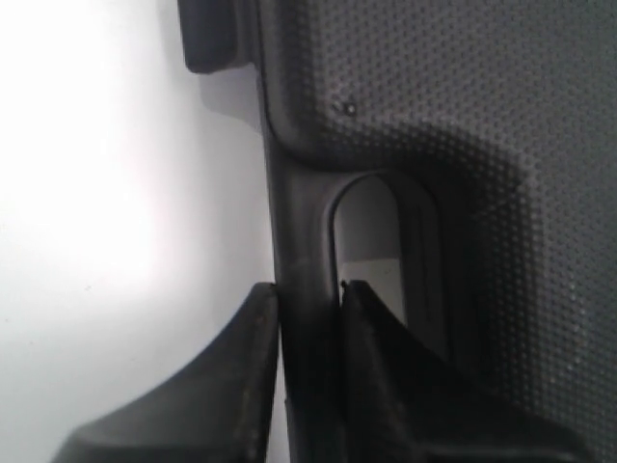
Give me the depth of the point at (603, 398). Measure in cm. Tell me briefly. I'd estimate 10.7 centimetres.
I want to know how far the point at (374, 389) is from the camera. Measure in cm. Tell me briefly. Its depth is about 7.6 centimetres.
From the camera's point of view, is the handle bar at (304, 290) more than 14 centimetres away? (Y/N) N
What's the range from the camera to the cut-out at (371, 242), in cm? Tell me briefly. 16.8 centimetres.
I'm trying to tell which is farther from the camera, the point at (157, 22) or the point at (553, 277). Tell me briefly. The point at (157, 22) lies farther out.
How far do you reckon the handle bar at (304, 290) is from the cut-out at (371, 242), in cm? Tell me briefly. Estimated: 6.0 centimetres.
